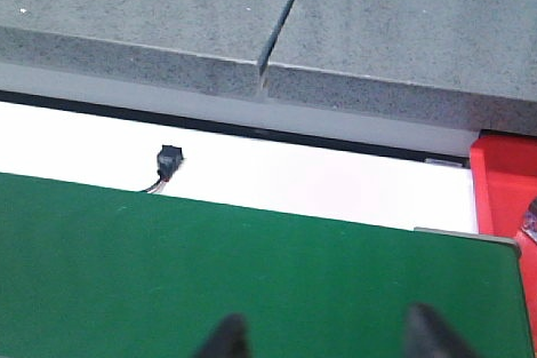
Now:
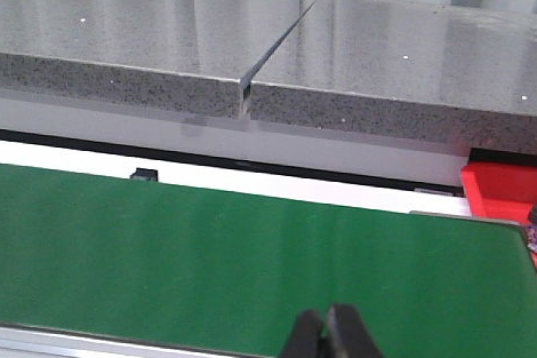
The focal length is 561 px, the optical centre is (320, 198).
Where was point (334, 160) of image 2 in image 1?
[348, 131]
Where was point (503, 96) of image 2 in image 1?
[518, 73]
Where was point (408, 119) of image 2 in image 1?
[421, 102]
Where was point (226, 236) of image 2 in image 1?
[249, 264]
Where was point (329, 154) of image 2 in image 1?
[344, 127]
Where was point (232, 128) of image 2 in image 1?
[249, 100]
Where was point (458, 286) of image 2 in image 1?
[450, 319]
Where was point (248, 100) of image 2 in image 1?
[265, 76]
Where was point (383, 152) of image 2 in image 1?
[396, 127]
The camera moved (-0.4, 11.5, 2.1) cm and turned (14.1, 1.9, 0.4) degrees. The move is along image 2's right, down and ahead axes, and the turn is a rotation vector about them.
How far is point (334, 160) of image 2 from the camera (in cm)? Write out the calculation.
In image 1: (348, 131)
Lens distortion: small
Without the rotation = (348, 131) rotated by (-14.1, -1.9, -0.4) degrees = (329, 270)
Disparity in y = 270 - 160 = 110 px
Pixels from centre = 270 - 198 = 72 px
Depth = (focal length · move down - pixels from centre · move ahead) / disparity = (561 · 11.5 - 72 · 2.1) / 110 = (6451.5 - 151.2) / 110 = 6300.3 / 110 = 57.3 cm
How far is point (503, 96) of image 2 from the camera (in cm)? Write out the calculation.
In image 1: (518, 73)
Lens distortion: small
Without the rotation = (518, 73) rotated by (-14.1, -1.9, -0.4) degrees = (492, 212)
Disparity in y = 212 - 96 = 116 px
Pixels from centre = 212 - 198 = 14 px
Depth = (focal length · move down - pixels from centre · move ahead) / disparity = (561 · 11.5 - 14 · 2.1) / 116 = (6451.5 - 29.4) / 116 = 6422.1 / 116 = 55.4 cm
